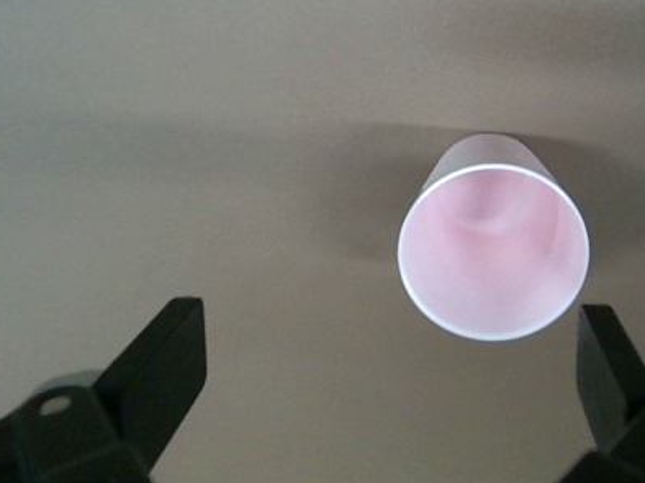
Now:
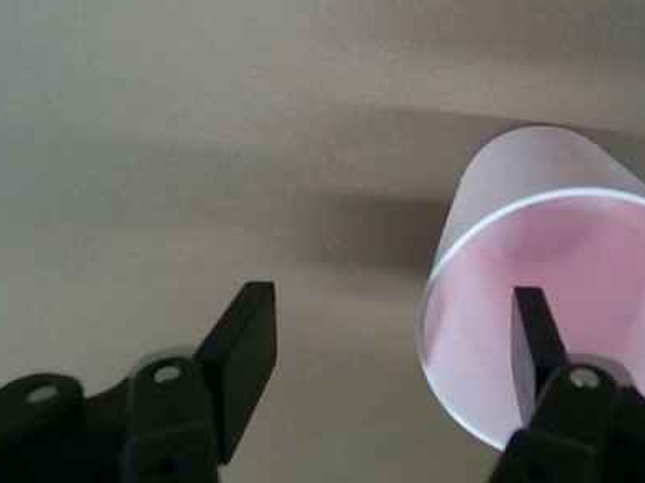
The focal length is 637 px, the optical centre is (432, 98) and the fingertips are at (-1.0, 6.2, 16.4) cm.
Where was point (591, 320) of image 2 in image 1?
[505, 266]
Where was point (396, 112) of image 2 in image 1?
[389, 127]
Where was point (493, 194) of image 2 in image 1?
[445, 173]
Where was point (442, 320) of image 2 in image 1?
[415, 248]
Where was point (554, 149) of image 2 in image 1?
[491, 147]
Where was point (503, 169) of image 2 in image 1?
[455, 160]
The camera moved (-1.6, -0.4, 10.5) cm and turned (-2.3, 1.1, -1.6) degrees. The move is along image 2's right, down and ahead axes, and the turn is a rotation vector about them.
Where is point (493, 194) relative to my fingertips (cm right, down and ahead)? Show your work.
Same point in image 1: (445, 173)
Lens distortion: small
Without the rotation = (445, 173) rotated by (2.3, -1.1, 1.6) degrees = (431, 147)
Disparity in x = 431 − 493 = -62 px
Pixels from centre = 431 − 432 = -1 px
Depth = (focal length × move right − pixels from centre × move ahead) ÷ disparity = (637 × (-1.6) − (-1) × 10.5) ÷ (-62) = (-1019.2 − (-10.5)) ÷ (-62) = -1008.7 ÷ (-62) = 16.3 cm
Right of the camera = (x − centre x) × depth ÷ focal length = (493 − 432) × 16.3 ÷ 637 = 1.6 cm
Down from the camera = (y − centre y) × depth ÷ focal length = (194 − 98) × 16.3 ÷ 637 = 2.5 cm
From the fingertips = (right, down, depth) − fingertips = (1.6, 2.5, 16.3) − (-1.0, 6.2, 16.4) = (2.6, -3.7, -0.1) cm
Between the fingers? no
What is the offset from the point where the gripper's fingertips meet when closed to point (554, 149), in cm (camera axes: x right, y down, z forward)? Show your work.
Same point in image 1: (491, 147)
Lens distortion: small
Without the rotation = (491, 147) rotated by (2.3, -1.1, 1.6) degrees = (478, 123)
Disparity in x = 478 − 554 = -76 px
Pixels from centre = 478 − 432 = 46 px
Depth = (focal length × move right − pixels from centre × move ahead) ÷ disparity = (637 × (-1.6) − 46 × 10.5) ÷ (-76) = (-1019.2 − 483) ÷ (-76) = -1502.2 ÷ (-76) = 19.8 cm
Right of the camera = (x − centre x) × depth ÷ focal length = (554 − 432) × 19.8 ÷ 637 = 3.8 cm
Down from the camera = (y − centre y) × depth ÷ focal length = (149 − 98) × 19.8 ÷ 637 = 1.6 cm
From the fingertips = (right, down, depth) − fingertips = (3.8, 1.6, 19.8) − (-1.0, 6.2, 16.4) = (4.8, -4.6, 3.4) cm
Between the fingers? no
